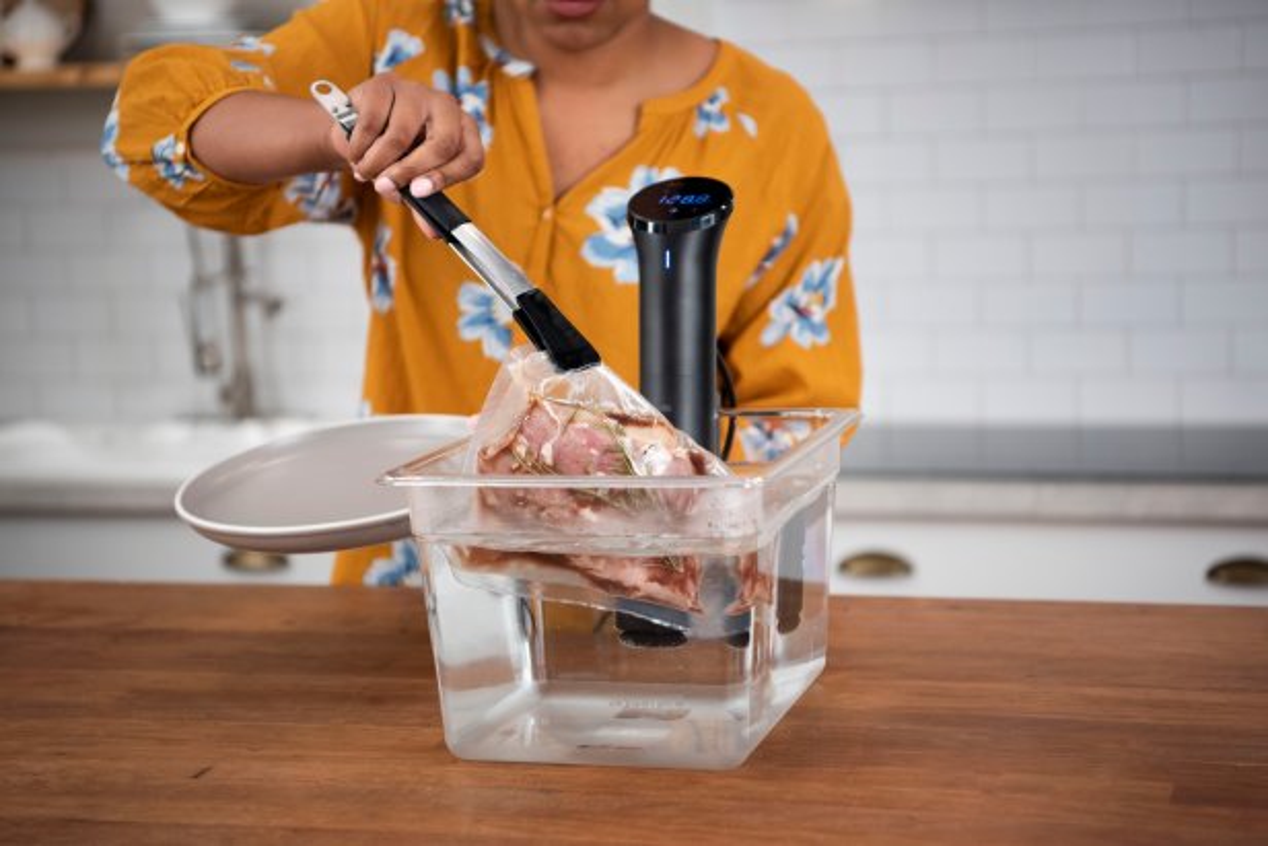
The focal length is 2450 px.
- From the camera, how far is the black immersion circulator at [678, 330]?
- 1.76 m
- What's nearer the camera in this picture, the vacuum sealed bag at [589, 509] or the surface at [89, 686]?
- the vacuum sealed bag at [589, 509]
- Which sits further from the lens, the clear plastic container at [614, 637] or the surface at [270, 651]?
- the surface at [270, 651]
